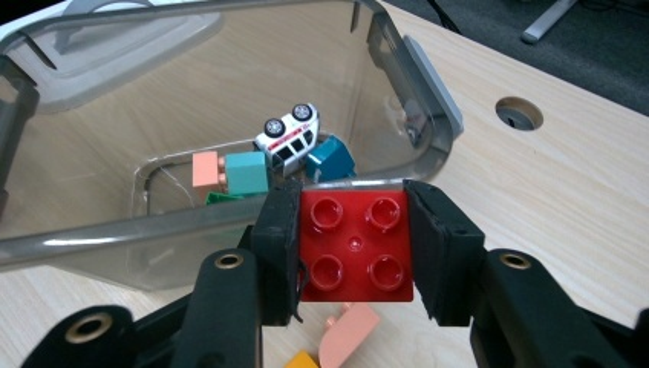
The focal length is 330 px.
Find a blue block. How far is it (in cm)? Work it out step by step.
Location: (329, 161)
Edges: (306, 162), (350, 154)
Size in pixels = √((350 - 306)² + (162 - 154)²) = 45 px
Real size ≈ 3.8 cm
Distance from the camera = focal length · real size / size in pixels = 330 · 3.8 / 45 = 27.9 cm
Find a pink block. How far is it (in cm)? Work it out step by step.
Location: (348, 330)
Edges: (327, 320), (357, 347)
Size in pixels = √((357 - 327)² + (347 - 320)²) = 40 px
Real size ≈ 2.4 cm
Distance from the camera = focal length · real size / size in pixels = 330 · 2.4 / 40 = 19.8 cm
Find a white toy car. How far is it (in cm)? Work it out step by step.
Location: (286, 140)
Edges: (271, 161), (311, 105)
Size in pixels = √((311 - 271)² + (161 - 105)²) = 69 px
Real size ≈ 5.9 cm
Distance from the camera = focal length · real size / size in pixels = 330 · 5.9 / 69 = 28.2 cm
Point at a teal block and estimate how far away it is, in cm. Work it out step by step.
Location: (247, 172)
Edges: (227, 176), (267, 171)
Size in pixels = √((267 - 227)² + (176 - 171)²) = 40 px
Real size ≈ 3.3 cm
Distance from the camera = focal length · real size / size in pixels = 330 · 3.3 / 40 = 27.2 cm
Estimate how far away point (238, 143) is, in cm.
31.8
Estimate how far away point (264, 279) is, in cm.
7.4
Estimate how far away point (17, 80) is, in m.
0.195
